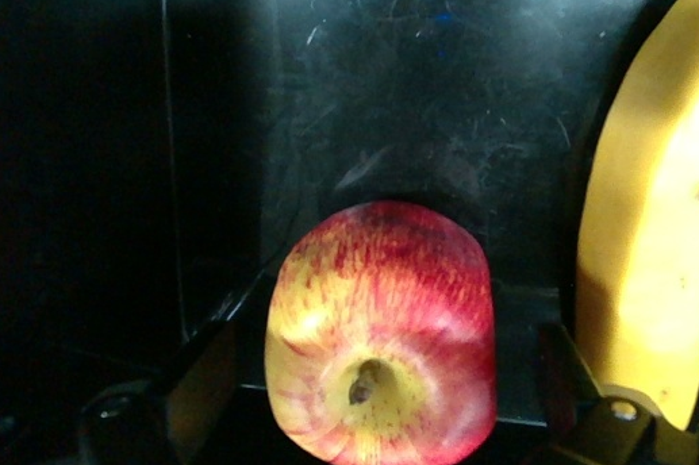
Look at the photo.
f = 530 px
Check whether the banana at 684,191 sits less than 0.2 m away from the jaw tips.
=> yes
